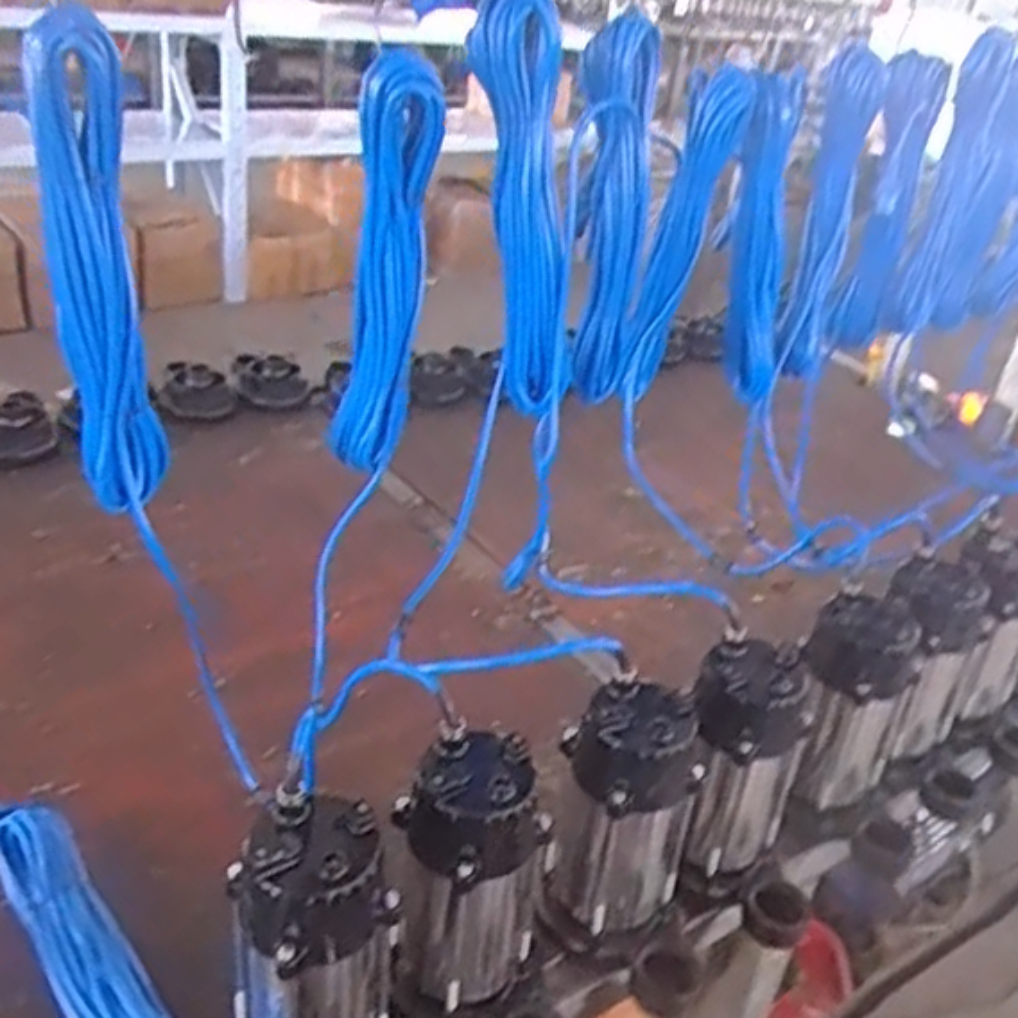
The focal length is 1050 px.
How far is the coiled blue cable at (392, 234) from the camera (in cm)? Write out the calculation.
Edge pixels: (409, 48), (368, 474)
Actual size ≈ 35.6 cm
Size in the image = √((409 - 368)² + (474 - 48)²) = 428 px
Distance from the camera = focal length × actual size / size in the image = 1050 × 35.6 / 428 = 87.3 cm
